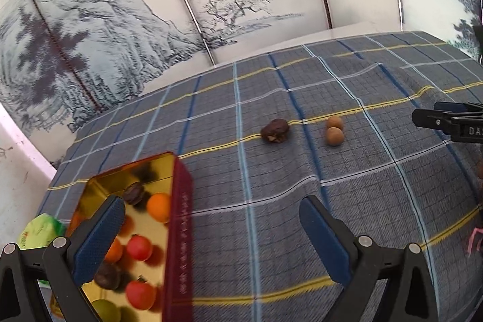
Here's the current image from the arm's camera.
Question: If a vertical crop line were drawn between the tan round fruit at (334, 134) and the tomato at (140, 294), which side, left or right, should you keep to retain the tan round fruit at (334, 134)?
Answer: right

Question: From the camera's view, is it untrue that the tomato at (140, 294) is not to the left of the dark brown fruit at (276, 131)?
Answer: yes

Question: To crop the tan round fruit at (334, 134) out of the photo while keeping the tomato at (140, 294), which edge should you trim from: top or bottom?
Answer: top

